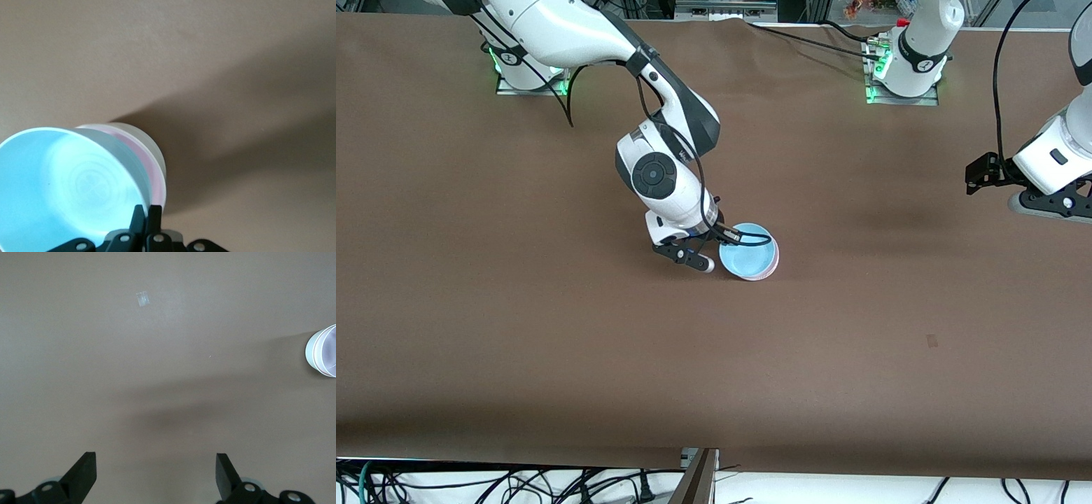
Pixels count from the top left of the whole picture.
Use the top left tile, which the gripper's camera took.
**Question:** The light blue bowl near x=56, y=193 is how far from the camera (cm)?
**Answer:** 19.8

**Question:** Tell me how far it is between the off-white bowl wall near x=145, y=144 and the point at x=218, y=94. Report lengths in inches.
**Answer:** 3.2

